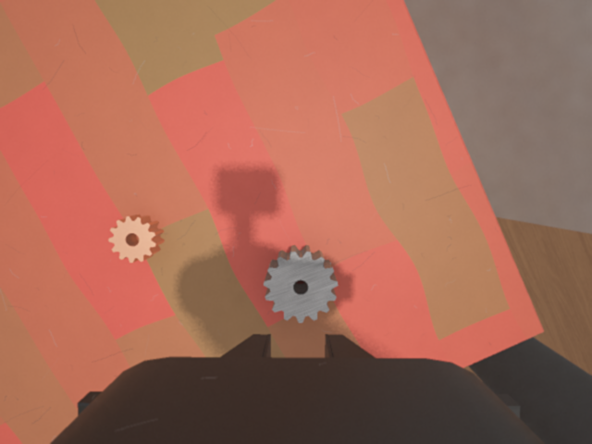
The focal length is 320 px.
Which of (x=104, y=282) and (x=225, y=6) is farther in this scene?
(x=104, y=282)

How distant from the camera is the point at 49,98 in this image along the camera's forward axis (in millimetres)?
228

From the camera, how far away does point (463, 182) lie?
0.768 ft

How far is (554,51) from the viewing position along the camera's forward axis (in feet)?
0.99

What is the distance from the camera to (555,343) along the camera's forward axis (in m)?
1.08

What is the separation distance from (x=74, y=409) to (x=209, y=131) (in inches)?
9.58

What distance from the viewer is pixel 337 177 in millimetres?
234

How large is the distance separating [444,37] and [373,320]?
410 mm

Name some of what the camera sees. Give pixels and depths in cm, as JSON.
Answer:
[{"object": "gear", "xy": [301, 294], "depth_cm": 22.1}]

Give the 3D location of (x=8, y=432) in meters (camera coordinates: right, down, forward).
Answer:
(-0.231, 0.169, 0.259)

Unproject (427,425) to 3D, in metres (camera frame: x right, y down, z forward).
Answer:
(0.023, 0.035, 0.056)

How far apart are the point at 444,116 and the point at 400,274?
0.12 m

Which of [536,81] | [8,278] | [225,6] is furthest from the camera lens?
[536,81]

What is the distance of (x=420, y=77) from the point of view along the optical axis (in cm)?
22.5

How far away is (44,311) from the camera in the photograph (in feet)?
0.81

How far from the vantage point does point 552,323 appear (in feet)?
3.50

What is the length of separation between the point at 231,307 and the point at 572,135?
370mm

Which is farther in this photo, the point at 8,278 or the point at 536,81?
the point at 536,81
